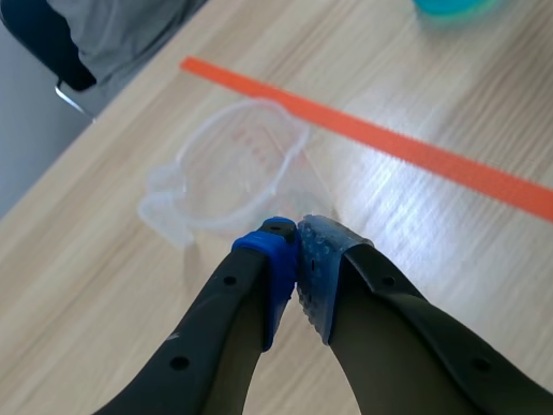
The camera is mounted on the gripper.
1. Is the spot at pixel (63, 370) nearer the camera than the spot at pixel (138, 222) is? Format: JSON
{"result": true}
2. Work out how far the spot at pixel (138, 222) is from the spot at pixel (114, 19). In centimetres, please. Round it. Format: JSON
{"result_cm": 52}
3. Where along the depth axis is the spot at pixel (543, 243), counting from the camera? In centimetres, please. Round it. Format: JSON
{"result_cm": 24}
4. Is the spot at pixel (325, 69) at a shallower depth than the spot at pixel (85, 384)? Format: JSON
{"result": false}
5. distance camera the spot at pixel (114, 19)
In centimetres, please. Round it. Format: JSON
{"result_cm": 75}
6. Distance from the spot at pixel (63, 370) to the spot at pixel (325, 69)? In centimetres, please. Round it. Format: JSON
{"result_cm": 35}
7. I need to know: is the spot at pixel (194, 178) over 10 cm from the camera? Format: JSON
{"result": true}
